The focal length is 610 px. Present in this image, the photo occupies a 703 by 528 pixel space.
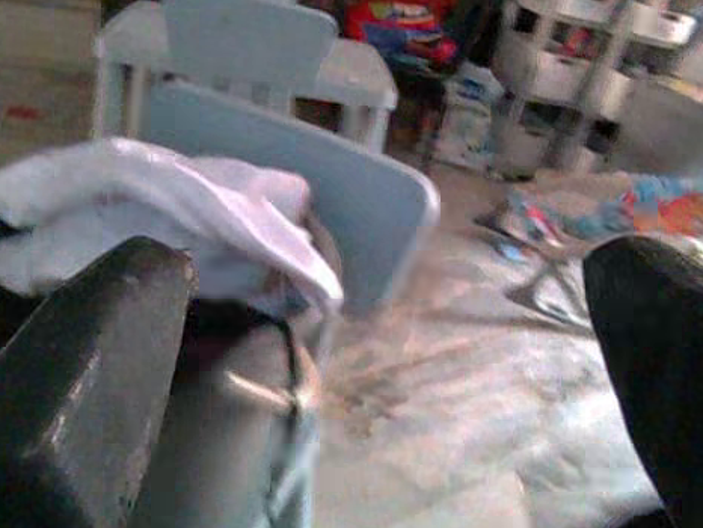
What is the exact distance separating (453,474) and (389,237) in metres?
0.652

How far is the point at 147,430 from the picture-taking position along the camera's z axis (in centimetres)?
8.3

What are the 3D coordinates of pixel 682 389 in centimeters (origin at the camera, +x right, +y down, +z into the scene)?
(4.0, 1.5, 7.5)

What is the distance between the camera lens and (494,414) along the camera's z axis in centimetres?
127.8

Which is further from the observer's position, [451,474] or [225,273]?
[451,474]

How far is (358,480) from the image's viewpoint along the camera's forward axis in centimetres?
108.3

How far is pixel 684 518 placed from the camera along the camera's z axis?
77 millimetres

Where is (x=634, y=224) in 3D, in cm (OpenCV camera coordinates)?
(79.2, -11.2, 171.5)

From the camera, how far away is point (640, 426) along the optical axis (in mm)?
86

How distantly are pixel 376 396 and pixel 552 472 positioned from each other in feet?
1.181

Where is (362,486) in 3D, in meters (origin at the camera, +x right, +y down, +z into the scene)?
(0.019, 0.380, 1.073)

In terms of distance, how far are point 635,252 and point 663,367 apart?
19 mm

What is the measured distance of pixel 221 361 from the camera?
41.1cm

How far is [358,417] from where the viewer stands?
119.5cm

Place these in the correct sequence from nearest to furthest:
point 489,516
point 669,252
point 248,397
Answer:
point 669,252, point 248,397, point 489,516

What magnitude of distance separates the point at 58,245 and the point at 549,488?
39.53 inches

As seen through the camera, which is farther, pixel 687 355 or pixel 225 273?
pixel 225 273

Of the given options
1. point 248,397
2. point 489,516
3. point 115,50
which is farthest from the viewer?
point 115,50

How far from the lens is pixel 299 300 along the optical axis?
47.6 centimetres

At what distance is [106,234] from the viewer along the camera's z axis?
0.462m

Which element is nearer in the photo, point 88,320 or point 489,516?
point 88,320

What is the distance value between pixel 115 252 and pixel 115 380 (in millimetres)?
22

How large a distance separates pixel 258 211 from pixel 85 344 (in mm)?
413
